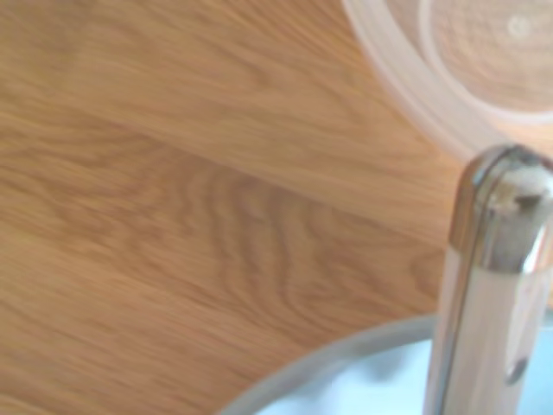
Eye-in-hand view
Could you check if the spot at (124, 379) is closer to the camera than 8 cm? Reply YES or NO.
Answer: NO
